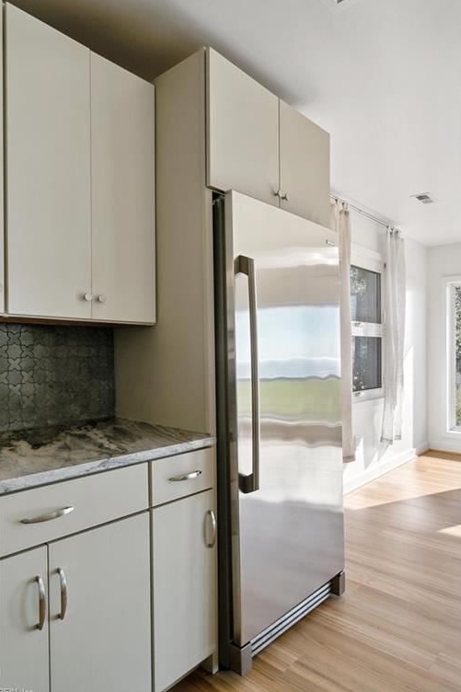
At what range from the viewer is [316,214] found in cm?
242

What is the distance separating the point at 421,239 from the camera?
549 centimetres

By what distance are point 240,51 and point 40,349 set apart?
1.56 m

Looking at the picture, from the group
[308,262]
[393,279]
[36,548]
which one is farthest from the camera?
[393,279]

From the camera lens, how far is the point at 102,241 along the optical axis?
5.91 feet

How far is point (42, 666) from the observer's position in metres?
1.29

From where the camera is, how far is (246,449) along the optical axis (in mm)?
1804

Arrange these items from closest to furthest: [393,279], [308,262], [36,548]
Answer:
[36,548]
[308,262]
[393,279]

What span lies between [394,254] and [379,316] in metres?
0.68

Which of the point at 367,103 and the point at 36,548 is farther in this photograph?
the point at 367,103

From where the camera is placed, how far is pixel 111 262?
1.84 m

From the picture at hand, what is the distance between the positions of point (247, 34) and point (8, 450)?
186cm

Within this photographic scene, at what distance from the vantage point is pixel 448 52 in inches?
79.6

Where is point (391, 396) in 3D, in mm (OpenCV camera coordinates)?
(1595, 496, 4574)

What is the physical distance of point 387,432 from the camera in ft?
14.9

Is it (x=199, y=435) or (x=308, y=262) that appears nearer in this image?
(x=199, y=435)

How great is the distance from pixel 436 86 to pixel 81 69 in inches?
66.7

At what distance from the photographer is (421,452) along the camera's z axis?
18.5 feet

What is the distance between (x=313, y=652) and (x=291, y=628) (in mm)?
181

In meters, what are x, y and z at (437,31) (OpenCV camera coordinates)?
(0.85, -1.28, 1.88)

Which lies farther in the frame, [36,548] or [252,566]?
[252,566]

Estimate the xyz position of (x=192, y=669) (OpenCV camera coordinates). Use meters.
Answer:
(-0.14, 1.20, 1.72)

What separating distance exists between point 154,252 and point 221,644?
1.64m
